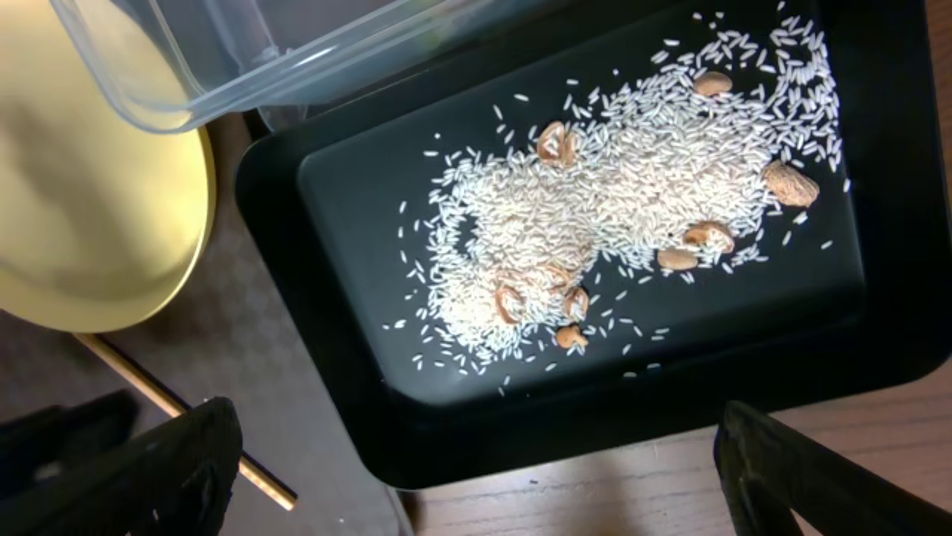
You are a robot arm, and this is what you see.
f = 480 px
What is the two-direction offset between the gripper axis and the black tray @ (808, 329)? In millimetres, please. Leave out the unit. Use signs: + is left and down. (-167, 57)
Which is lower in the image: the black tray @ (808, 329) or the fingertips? the fingertips
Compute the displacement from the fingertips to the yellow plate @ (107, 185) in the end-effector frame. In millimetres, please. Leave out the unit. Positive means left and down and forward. (201, -2, 184)
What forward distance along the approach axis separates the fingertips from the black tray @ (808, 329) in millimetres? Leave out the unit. 133
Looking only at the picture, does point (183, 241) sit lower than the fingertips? no
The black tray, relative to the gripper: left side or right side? right
